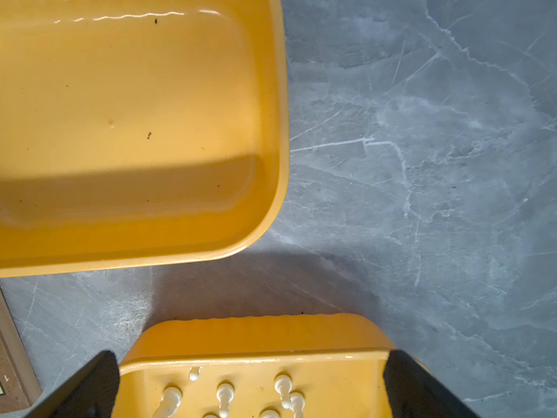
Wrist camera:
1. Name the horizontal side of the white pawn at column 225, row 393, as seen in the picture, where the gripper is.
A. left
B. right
B
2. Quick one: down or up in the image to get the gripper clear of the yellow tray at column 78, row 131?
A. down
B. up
A
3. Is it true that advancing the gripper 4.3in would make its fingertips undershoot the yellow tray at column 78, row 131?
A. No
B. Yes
B
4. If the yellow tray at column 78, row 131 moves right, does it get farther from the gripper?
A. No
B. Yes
A
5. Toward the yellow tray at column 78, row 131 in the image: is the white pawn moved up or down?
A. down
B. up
B
